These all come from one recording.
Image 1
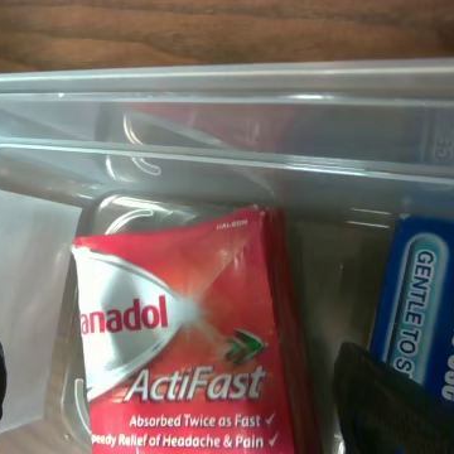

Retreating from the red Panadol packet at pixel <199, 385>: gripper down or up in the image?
up
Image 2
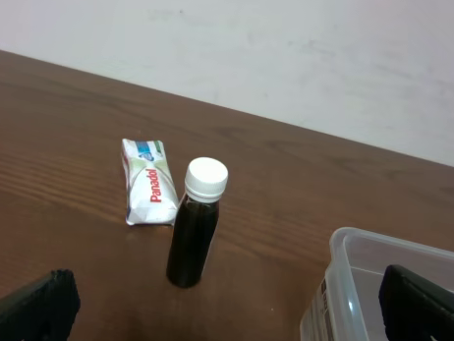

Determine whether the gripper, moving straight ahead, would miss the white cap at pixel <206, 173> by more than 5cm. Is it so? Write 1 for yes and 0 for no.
0
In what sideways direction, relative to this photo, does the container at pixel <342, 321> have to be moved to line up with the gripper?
left
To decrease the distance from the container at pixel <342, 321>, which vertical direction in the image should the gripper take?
down
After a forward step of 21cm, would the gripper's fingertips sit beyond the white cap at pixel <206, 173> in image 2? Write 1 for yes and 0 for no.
1
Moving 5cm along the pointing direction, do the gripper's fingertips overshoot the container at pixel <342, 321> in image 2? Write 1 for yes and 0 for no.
1
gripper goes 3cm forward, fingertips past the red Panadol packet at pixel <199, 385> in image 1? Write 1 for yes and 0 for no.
1
